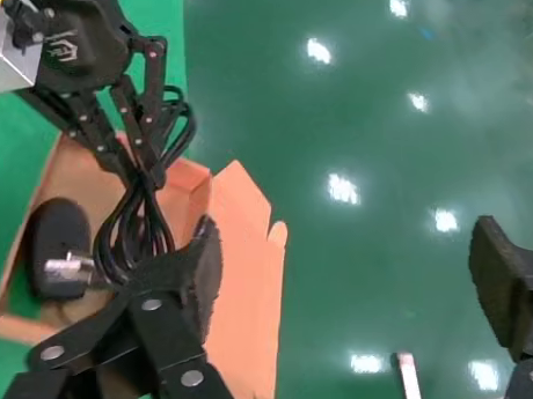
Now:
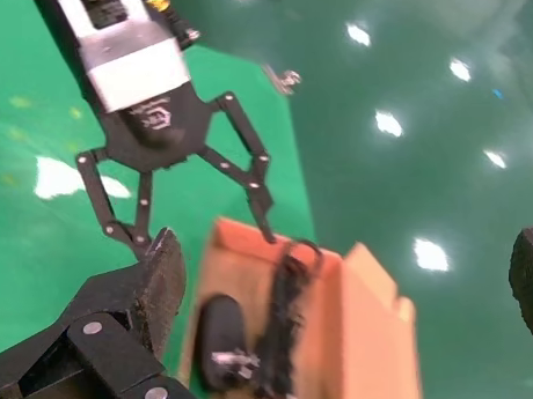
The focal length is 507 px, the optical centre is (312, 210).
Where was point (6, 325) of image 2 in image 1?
out of view
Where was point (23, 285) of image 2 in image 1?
out of view
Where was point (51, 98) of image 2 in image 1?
out of view
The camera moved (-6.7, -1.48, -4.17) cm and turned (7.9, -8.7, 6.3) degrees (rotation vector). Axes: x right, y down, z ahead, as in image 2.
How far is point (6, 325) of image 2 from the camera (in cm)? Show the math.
In image 1: out of view, so can't triangulate
Depth ~ 49.0 cm
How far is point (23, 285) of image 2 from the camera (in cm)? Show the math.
In image 1: out of view, so can't triangulate
Depth ~ 52.1 cm
